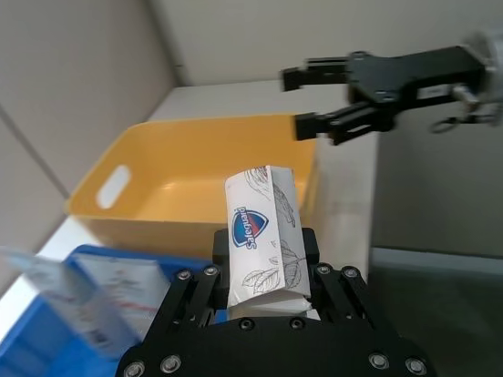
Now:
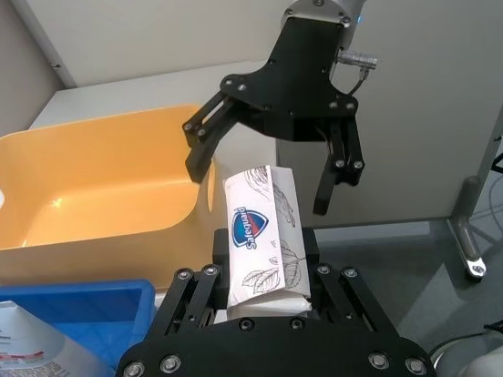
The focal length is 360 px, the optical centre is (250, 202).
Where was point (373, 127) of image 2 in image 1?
[478, 152]
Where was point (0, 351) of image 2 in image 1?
[132, 301]
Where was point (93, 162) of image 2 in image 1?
[206, 155]
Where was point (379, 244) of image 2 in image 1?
[466, 277]
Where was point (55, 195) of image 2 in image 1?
[168, 180]
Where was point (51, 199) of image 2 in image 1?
[165, 183]
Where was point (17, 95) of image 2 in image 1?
[144, 88]
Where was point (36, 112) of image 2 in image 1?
[156, 105]
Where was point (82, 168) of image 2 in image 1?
[196, 160]
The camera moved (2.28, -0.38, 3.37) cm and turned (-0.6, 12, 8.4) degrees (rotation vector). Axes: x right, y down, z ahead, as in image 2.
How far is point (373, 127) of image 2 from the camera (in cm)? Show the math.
In image 1: (478, 152)
Lens distortion: small
Corrected for the turn = (478, 152) rotated by (0.6, -12, -8.4) degrees = (375, 129)
Disparity in x = 375 - 373 = 2 px, too small to triangulate
Depth ≈ 94.2 cm
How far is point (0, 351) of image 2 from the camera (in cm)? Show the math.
In image 1: (132, 301)
Lens distortion: small
Corrected for the turn = (132, 301) rotated by (0.6, -12, -8.4) degrees = (60, 329)
Disparity in x = 60 - 0 = 60 px
Pixels from centre = 60 - 250 = -190 px
Depth = (focal length × move right - pixels from centre × move ahead) / disparity = (360 × 2.28 - (-190) × 3.37) / 60 = (820.8 - (-640.3)) / 60 = 1461.1 / 60 = 24.4 cm
